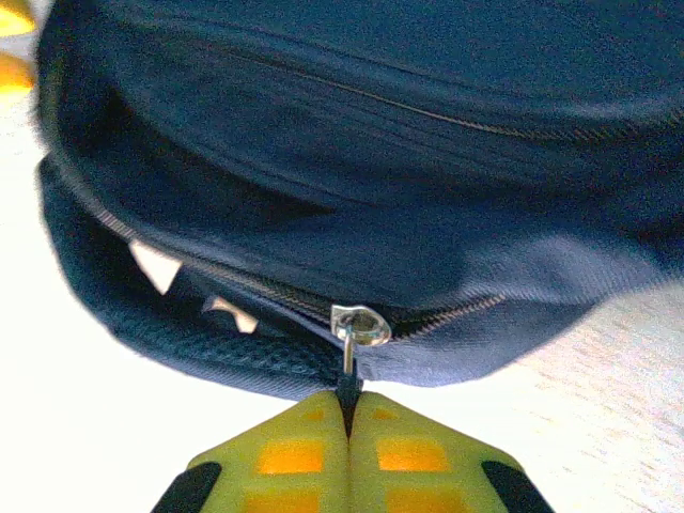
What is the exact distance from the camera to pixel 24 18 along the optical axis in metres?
0.15

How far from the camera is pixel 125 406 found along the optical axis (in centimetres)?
22.1

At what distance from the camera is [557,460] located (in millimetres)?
176

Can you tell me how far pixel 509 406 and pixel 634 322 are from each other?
0.06 meters

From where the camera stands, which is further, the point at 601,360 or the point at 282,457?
the point at 601,360

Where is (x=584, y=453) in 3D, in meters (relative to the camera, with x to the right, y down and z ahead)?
(0.101, 0.081, 0.174)

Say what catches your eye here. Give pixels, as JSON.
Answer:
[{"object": "metal slider", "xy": [361, 324]}]

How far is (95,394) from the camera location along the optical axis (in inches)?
8.86

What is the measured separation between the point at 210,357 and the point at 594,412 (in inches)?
6.23

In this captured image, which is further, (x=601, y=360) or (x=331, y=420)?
(x=601, y=360)

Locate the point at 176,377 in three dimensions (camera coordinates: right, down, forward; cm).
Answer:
(-8.7, 6.1, 21.7)

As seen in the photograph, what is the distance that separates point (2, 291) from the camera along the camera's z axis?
24.6 centimetres

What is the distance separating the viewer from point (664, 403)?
170 mm

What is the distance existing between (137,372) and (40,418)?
6.6cm

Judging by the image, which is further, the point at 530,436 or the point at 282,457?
the point at 530,436

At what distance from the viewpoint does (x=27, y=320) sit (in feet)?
0.79

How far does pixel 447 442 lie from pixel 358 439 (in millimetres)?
15

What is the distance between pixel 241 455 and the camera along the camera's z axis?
0.07 metres
